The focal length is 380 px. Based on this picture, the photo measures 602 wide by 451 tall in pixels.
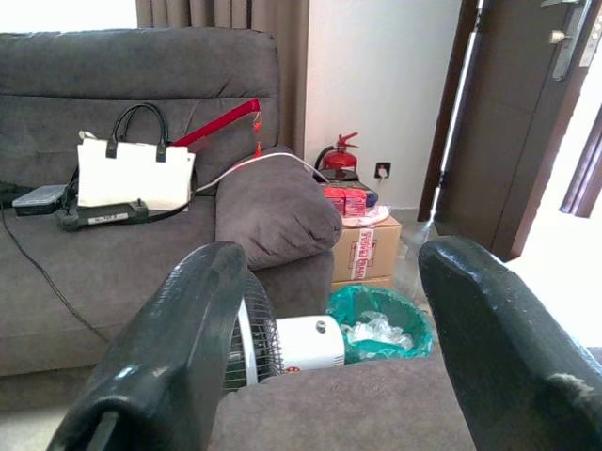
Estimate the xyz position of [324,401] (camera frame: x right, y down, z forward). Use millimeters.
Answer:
(24, 179, 374)

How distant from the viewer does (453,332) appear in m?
0.08

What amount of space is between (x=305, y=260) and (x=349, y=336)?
296mm

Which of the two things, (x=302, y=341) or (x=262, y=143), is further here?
(x=262, y=143)

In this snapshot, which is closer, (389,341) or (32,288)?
(32,288)

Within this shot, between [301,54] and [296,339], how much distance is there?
1.13m

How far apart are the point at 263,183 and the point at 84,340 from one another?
0.52m

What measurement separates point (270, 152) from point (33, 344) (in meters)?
0.77

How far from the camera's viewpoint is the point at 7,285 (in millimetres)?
766

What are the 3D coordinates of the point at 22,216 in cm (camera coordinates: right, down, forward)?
(-68.9, -1.3, 93.0)

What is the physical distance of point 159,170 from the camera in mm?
1033

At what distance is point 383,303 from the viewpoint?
1037 mm

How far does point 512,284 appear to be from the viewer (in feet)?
0.23

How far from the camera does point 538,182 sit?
1.03m

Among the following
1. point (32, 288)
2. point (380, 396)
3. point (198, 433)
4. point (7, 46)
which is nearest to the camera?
point (198, 433)

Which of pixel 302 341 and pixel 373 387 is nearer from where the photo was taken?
pixel 373 387

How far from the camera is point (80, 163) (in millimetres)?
997

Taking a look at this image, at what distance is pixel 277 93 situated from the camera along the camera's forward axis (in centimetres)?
126.4

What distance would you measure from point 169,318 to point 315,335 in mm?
634

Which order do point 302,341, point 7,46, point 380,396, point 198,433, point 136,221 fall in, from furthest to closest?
point 7,46, point 136,221, point 302,341, point 380,396, point 198,433

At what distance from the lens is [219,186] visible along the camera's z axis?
1132mm

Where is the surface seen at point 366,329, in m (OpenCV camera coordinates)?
(0.176, 0.288, 1.007)

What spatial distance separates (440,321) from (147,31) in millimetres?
1345
